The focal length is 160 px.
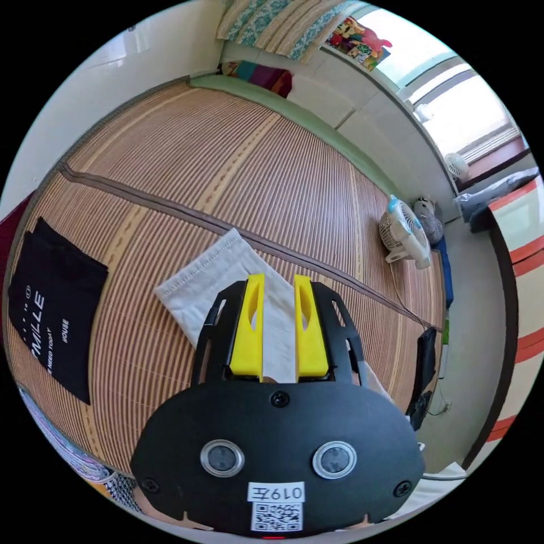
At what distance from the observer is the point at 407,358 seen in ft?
1.735

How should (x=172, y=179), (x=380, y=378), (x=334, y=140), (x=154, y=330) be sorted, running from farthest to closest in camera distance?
(x=334, y=140) → (x=380, y=378) → (x=172, y=179) → (x=154, y=330)

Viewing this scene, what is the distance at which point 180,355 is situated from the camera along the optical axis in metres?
0.225

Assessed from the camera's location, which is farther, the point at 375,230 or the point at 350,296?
the point at 375,230

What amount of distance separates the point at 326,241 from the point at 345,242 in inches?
3.54

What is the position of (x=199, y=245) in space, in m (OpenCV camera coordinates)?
(-0.143, -0.059, 0.281)

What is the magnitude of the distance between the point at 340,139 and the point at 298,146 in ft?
1.781

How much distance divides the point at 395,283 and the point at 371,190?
0.509 metres

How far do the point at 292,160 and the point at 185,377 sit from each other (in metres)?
0.647

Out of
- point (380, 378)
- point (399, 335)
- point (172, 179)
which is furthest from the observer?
point (399, 335)

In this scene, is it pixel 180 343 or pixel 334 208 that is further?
pixel 334 208

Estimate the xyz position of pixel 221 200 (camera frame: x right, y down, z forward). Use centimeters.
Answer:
(-11.6, -17.0, 32.0)

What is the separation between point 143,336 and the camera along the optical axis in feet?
0.673

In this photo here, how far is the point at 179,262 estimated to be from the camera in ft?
0.853

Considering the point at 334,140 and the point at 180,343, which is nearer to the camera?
the point at 180,343

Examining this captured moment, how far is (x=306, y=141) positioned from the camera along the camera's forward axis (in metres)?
0.530

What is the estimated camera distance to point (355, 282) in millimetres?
440

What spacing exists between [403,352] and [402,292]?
0.900 feet

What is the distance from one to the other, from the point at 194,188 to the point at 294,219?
0.256 m

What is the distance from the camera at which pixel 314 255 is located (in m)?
0.393

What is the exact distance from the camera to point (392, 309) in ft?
1.723

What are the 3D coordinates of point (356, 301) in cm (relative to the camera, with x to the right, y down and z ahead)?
(23.7, 7.0, 42.6)

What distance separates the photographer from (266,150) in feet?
1.364
